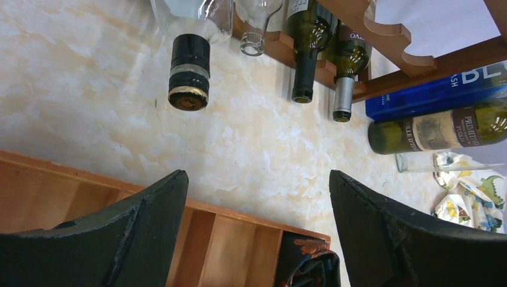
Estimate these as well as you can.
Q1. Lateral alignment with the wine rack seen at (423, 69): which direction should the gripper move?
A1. Right

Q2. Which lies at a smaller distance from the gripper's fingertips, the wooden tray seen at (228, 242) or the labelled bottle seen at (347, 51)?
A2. The wooden tray

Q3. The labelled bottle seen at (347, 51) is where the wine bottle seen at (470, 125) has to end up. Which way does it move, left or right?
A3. Left

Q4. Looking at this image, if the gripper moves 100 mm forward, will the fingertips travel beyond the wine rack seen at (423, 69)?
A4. No

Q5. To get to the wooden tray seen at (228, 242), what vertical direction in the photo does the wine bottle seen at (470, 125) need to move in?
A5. Down

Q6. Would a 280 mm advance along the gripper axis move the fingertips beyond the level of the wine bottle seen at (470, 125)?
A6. Yes

